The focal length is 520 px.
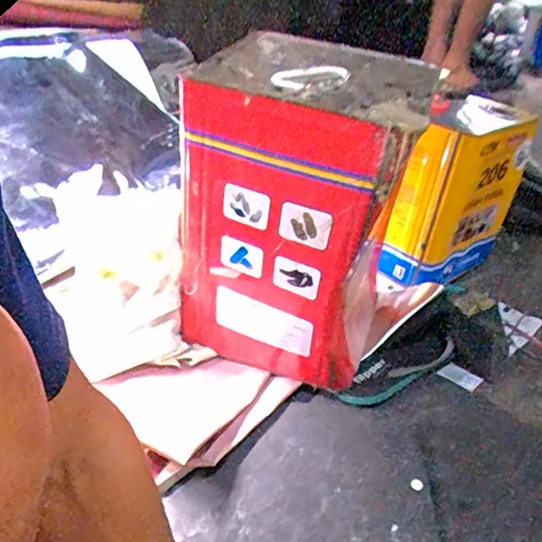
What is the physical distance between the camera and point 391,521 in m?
0.53

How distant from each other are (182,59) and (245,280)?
758 mm

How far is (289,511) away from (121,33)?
100.6 cm

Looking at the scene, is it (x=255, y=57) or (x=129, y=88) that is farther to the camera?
(x=129, y=88)

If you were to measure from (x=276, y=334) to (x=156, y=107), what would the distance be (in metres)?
0.57

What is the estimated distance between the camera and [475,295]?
842 mm

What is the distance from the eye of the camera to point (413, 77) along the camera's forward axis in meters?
0.59

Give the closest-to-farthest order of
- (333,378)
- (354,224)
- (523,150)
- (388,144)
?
(388,144), (354,224), (333,378), (523,150)

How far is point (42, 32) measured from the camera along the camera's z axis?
37.15 inches

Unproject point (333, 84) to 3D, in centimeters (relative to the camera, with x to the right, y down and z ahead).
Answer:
(6.8, -20.2, 56.1)

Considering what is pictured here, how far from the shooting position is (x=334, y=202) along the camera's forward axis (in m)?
0.48

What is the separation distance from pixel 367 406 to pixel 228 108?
38.9 cm

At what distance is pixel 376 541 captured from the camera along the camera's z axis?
1.692 feet

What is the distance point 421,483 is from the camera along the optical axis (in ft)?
1.81

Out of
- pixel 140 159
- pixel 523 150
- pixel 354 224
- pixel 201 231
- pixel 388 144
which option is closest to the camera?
pixel 388 144

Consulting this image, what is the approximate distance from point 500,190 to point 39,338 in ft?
2.52

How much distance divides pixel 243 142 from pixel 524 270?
559 millimetres

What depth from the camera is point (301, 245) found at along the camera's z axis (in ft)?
1.70

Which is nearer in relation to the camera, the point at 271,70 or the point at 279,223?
the point at 279,223

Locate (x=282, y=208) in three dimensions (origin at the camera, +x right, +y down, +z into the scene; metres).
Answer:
(0.012, -0.062, 0.506)

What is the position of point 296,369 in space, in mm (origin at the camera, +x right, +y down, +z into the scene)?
(32, 123, 647)

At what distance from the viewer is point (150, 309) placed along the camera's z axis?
0.64 m

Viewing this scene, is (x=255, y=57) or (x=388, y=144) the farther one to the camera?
(x=255, y=57)
